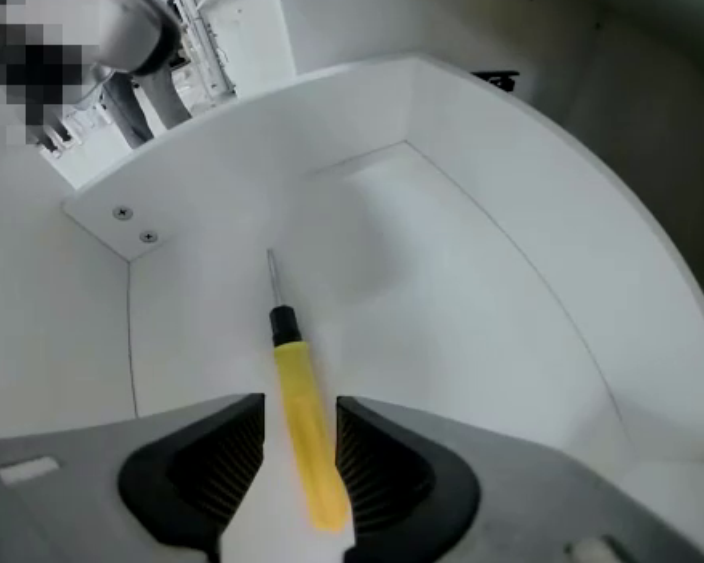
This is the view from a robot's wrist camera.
Prompt: Is pixel column 105, row 302 in front of pixel column 186, row 422, as seen from the camera? (yes/no)
Response: No

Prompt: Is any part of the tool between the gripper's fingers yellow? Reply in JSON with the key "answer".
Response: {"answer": "yes"}

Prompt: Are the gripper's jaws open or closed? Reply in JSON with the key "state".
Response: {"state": "open"}

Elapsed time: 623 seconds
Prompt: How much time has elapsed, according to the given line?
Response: 623 seconds

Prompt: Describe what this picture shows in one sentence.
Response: A gripper with two black ribbed fingers is positioned over a yellow-handled screwdriver lying in a white drawer.

Prompt: Which lies at the greater depth: the yellow-handled screwdriver at column 302, row 411 or the open white drawer at column 483, row 307?
Response: open white drawer

Prompt: Assess if pixel column 395, row 135 is at a larger distance from the camera than pixel column 473, row 127. (yes/no)
Response: Yes

